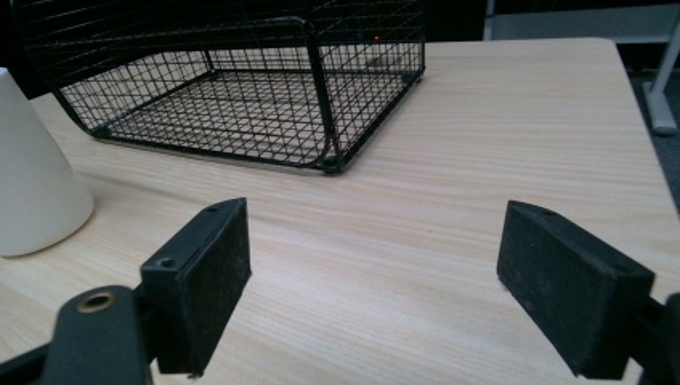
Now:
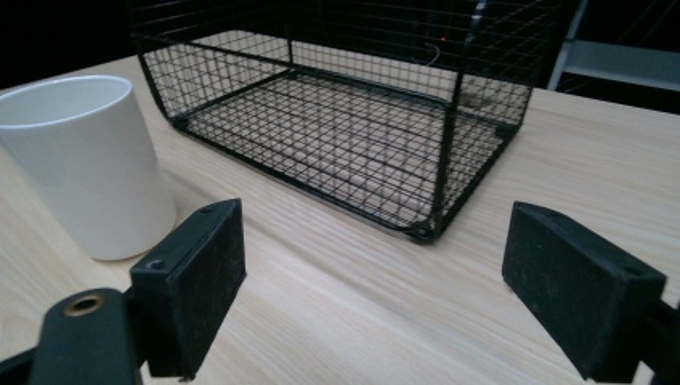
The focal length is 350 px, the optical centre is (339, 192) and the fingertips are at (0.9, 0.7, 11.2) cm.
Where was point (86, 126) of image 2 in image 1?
out of view
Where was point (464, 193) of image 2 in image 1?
[369, 128]
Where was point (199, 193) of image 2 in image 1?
[120, 184]
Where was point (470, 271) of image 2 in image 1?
[377, 186]
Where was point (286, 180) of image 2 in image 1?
[202, 153]
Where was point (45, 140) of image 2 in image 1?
out of view
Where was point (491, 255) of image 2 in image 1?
[397, 170]
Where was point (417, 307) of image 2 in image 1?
[327, 223]
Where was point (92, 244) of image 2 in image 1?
[3, 243]
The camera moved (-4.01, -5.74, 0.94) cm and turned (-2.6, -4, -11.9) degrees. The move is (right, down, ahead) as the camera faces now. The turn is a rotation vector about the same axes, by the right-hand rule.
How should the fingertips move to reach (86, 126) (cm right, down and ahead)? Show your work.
Same point in image 1: out of view, so can't triangulate
Estimated depth ≈ 17.7 cm
Right of the camera = (x - centre x) * depth / focal length = (86 - 339) * 17.7 / 350 = -12.8 cm
Down from the camera = (y - centre y) * depth / focal length = (126 - 192) * 17.7 / 350 = -3.3 cm
From the fingertips = (right, down, depth) - fingertips = (-12.8, -3.3, 17.7) - (0.9, 0.7, 11.2) = (-13.7, -4.0, 6.5) cm
Would closing now pinch that exact spot? no
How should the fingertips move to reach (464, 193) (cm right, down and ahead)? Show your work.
Same point in image 1: (369, 128)
Lens distortion: small
Corrected for the turn = (369, 128) rotated by (2.6, 4, 11.9) degrees = (409, 121)
Disparity in y = 121 - 193 = -72 px
Pixels from centre = 121 - 192 = -71 px
Depth = (focal length * move down - pixels from centre * move ahead) / disparity = (350 * (-5.74) - (-71) * 0.94) / (-72) = (-2009 - (-66.74)) / (-72) = -1942.26 / (-72) = 27.0 cm
Right of the camera = (x - centre x) * depth / focal length = (464 - 339) * 27.0 / 350 = 9.6 cm
Down from the camera = (y - centre y) * depth / focal length = (193 - 192) * 27.0 / 350 = 0.1 cm
From the fingertips = (right, down, depth) - fingertips = (9.6, 0.1, 27.0) - (0.9, 0.7, 11.2) = (8.7, -0.6, 15.8) cm
Would closing now pinch that exact spot? no
